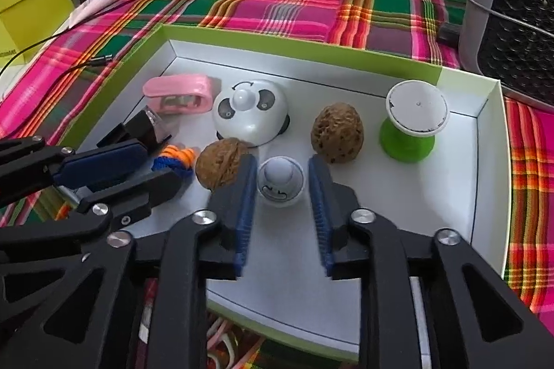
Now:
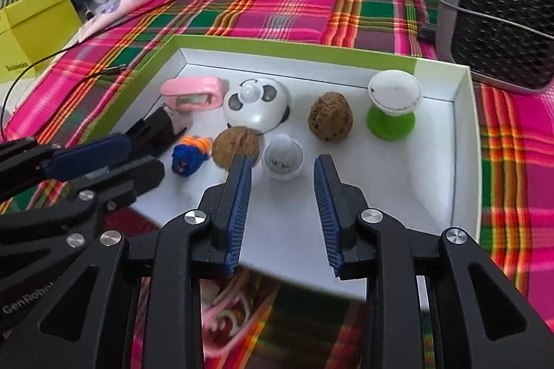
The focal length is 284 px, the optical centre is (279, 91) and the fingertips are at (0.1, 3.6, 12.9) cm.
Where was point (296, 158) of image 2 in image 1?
[296, 185]
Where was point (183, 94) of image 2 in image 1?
[168, 95]
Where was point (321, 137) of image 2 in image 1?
[326, 157]
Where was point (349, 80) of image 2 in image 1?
[359, 85]
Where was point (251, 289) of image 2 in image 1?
[237, 331]
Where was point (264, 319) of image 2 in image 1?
[251, 361]
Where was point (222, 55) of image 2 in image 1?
[216, 49]
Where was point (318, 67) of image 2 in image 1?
[324, 69]
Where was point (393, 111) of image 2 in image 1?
[415, 132]
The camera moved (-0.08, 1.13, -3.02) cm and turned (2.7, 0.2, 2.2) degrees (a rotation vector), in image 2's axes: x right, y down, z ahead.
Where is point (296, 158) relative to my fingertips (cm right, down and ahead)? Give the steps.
In image 1: (296, 185)
Lens distortion: small
With the camera's turn undone = (296, 185) rotated by (-2.7, -0.2, -2.2) degrees = (299, 199)
Disparity in y = 199 − 158 = 41 px
Pixels from centre = 199 − 91 = 108 px
Depth = (focal length × move down − pixels from centre × move ahead) ÷ disparity = (284 × 1.13 − 108 × (-3.02)) ÷ 41 = (320.92 − (-326.16)) ÷ 41 = 647.08 ÷ 41 = 15.8 cm
Right of the camera = (x − centre x) × depth ÷ focal length = (296 − 279) × 15.8 ÷ 284 = 0.9 cm
Down from the camera = (y − centre y) × depth ÷ focal length = (158 − 91) × 15.8 ÷ 284 = 3.7 cm
From the fingertips = (right, down, depth) − fingertips = (0.9, 3.7, 15.8) − (0.1, 3.6, 12.9) = (0.8, 0.1, 2.9) cm
Between the fingers? no
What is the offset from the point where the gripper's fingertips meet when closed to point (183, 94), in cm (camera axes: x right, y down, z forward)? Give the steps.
In image 1: (168, 95)
Lens distortion: small
With the camera's turn undone = (168, 95) rotated by (-2.7, -0.2, -2.2) degrees = (167, 113)
Disparity in y = 113 − 94 = 19 px
Pixels from centre = 113 − 91 = 22 px
Depth = (focal length × move down − pixels from centre × move ahead) ÷ disparity = (284 × 1.13 − 22 × (-3.02)) ÷ 19 = (320.92 − (-66.44)) ÷ 19 = 387.36 ÷ 19 = 20.4 cm
Right of the camera ≈ -7.2 cm
Down from the camera ≈ 0.2 cm
From the fingertips = (right, down, depth) − fingertips = (-7.2, 0.2, 20.4) − (0.1, 3.6, 12.9) = (-7.3, -3.4, 7.5) cm
Between the fingers? no
